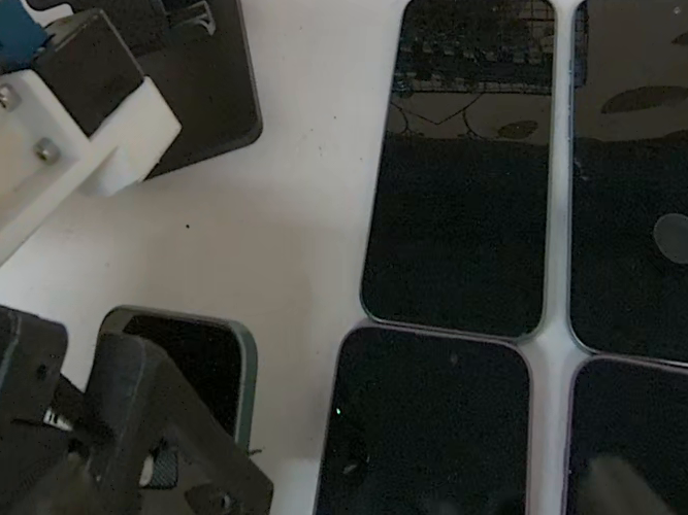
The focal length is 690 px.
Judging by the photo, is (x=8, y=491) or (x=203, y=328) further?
(x=203, y=328)

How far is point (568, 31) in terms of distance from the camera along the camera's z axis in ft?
0.994

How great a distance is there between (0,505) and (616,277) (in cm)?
20.6

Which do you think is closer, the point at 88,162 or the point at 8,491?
the point at 8,491

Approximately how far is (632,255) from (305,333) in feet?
0.420

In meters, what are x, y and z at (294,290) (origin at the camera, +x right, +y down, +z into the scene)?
(-0.020, 0.010, 0.296)

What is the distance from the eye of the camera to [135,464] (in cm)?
17.1

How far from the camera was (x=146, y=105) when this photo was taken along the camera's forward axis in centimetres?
21.1

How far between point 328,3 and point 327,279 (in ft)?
0.443

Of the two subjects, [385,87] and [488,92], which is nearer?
[488,92]

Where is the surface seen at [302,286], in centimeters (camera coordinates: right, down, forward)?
(-1.6, 0.9, 29.5)

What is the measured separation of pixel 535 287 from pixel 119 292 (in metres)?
0.175

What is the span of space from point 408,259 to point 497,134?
6.2 cm

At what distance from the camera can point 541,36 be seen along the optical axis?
0.297m

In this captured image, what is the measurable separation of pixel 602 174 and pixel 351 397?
0.126 meters

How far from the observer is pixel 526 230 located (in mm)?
275

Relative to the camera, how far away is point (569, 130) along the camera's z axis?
0.929 ft

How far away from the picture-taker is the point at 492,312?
0.884 feet

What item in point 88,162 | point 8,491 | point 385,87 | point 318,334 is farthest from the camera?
point 385,87

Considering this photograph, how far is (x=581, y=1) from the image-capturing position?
0.299 m

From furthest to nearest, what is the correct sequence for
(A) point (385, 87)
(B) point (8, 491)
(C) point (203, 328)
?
(A) point (385, 87), (C) point (203, 328), (B) point (8, 491)

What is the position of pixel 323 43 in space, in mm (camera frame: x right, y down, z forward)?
(-9, -100, 330)

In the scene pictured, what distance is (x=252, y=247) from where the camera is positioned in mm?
305
